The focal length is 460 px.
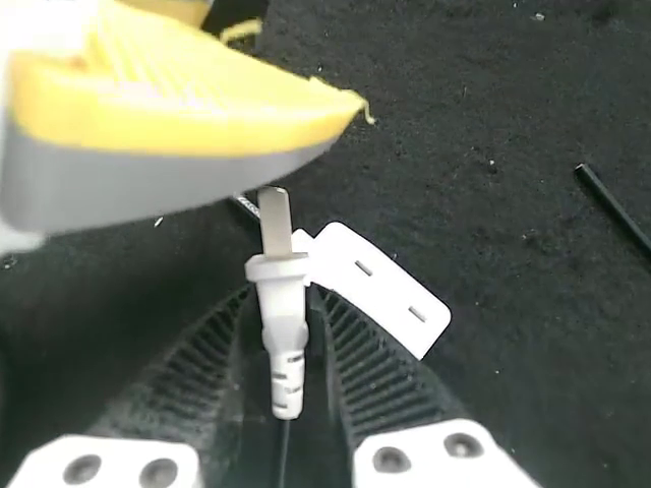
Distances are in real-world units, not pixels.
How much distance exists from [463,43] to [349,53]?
0.051 m

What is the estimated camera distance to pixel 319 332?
0.115m

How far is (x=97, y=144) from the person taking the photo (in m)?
0.055

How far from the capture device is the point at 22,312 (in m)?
0.146

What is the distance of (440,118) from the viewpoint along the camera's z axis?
0.611ft

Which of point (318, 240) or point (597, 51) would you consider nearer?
point (318, 240)

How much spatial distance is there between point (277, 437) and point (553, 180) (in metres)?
0.140

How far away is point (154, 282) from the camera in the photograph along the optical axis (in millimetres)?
153

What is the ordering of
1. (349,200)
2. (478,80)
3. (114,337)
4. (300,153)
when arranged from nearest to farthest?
(300,153)
(114,337)
(349,200)
(478,80)

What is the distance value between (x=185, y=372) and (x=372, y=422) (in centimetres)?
3.8

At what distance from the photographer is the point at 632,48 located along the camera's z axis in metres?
0.210

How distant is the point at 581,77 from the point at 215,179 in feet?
0.634

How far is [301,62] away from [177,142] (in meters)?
0.139

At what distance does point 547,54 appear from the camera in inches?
7.98

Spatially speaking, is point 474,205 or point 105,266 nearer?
point 105,266

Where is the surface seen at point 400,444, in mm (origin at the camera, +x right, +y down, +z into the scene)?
(13, 34, 76)

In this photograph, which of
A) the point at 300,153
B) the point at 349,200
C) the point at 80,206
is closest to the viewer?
the point at 80,206

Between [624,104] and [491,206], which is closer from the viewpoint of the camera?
[491,206]

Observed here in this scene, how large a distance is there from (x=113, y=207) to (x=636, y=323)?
18.0cm

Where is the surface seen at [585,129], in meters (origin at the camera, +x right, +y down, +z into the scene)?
(0.110, -0.045, 0.192)

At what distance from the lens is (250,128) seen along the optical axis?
0.069 metres

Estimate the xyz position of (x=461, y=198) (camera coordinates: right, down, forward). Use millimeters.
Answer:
(54, -15, 176)

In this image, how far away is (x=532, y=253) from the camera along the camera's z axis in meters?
0.172
